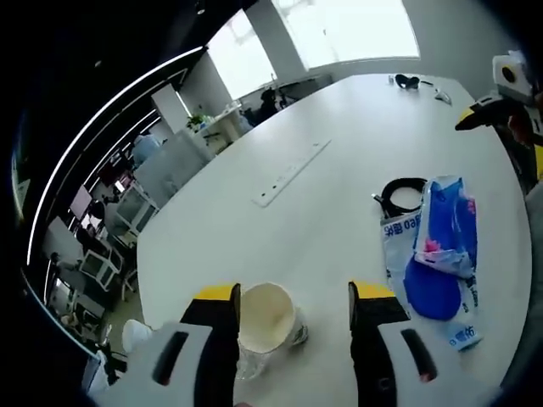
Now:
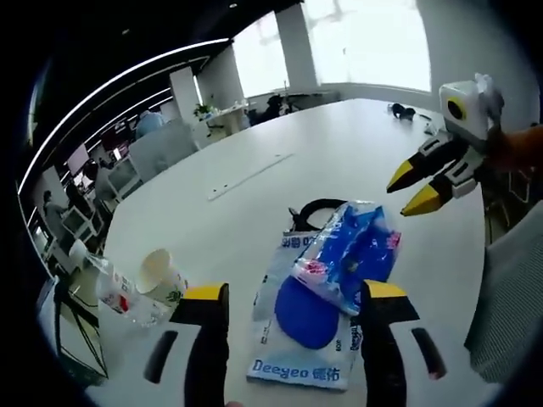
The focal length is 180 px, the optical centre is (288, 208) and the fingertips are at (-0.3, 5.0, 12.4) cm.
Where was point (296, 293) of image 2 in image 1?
[420, 277]
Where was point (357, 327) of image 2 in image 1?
[473, 286]
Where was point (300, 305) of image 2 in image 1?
[427, 286]
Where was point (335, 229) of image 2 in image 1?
[431, 206]
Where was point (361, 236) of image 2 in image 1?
[456, 208]
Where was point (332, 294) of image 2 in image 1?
[456, 265]
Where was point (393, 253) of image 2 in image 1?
[476, 217]
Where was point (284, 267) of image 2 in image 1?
[400, 256]
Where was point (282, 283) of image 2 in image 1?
[405, 272]
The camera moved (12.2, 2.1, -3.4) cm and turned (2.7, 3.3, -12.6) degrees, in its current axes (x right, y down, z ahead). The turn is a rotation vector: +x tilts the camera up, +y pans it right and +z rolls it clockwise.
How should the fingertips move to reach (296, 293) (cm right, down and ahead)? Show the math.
Same point in image 1: (420, 277)
Lens distortion: too large to triangulate
Depth by eye ≈ 20.4 cm
Right of the camera ≈ 1.0 cm
Down from the camera ≈ 10.5 cm
From the fingertips = (right, down, depth) - fingertips = (1.0, 10.5, 20.4) - (-0.3, 5.0, 12.4) = (1.3, 5.5, 8.0) cm
Between the fingers? no
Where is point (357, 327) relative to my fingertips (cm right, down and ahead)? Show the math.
Same point in image 1: (473, 286)
Lens distortion: too large to triangulate
Depth by eye ≈ 15.8 cm
Right of the camera ≈ 7.7 cm
Down from the camera ≈ 13.3 cm
From the fingertips = (right, down, depth) - fingertips = (7.7, 13.3, 15.8) - (-0.3, 5.0, 12.4) = (8.0, 8.3, 3.4) cm
Between the fingers? no
